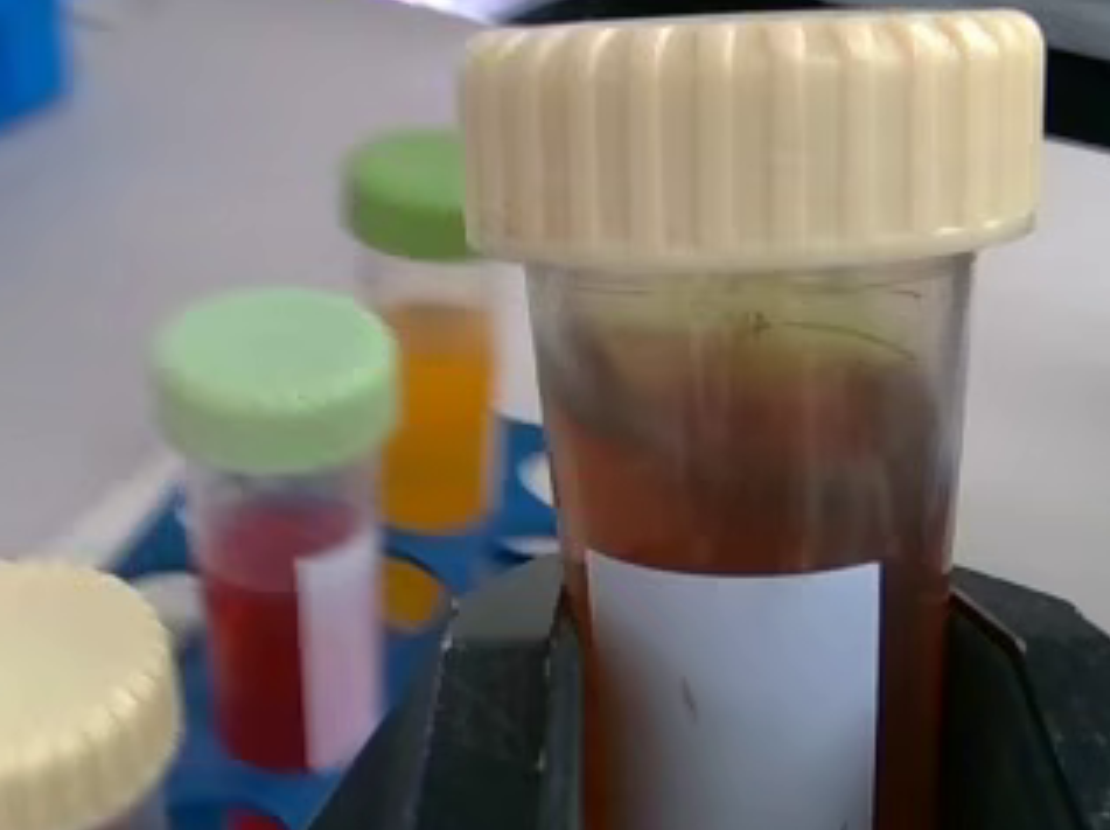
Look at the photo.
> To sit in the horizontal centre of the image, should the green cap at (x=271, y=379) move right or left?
right
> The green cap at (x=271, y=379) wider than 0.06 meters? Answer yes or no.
No.
